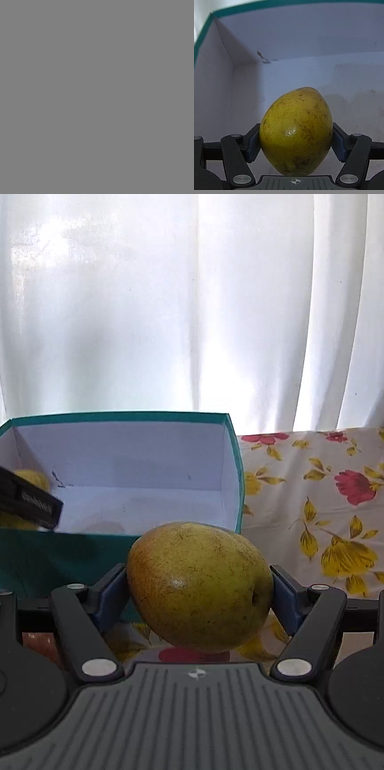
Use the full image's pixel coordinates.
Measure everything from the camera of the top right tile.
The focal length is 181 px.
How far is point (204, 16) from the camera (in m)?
0.286
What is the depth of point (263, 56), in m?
0.273
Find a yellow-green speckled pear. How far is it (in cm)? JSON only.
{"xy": [296, 131], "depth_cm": 10.6}
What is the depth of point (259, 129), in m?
0.126
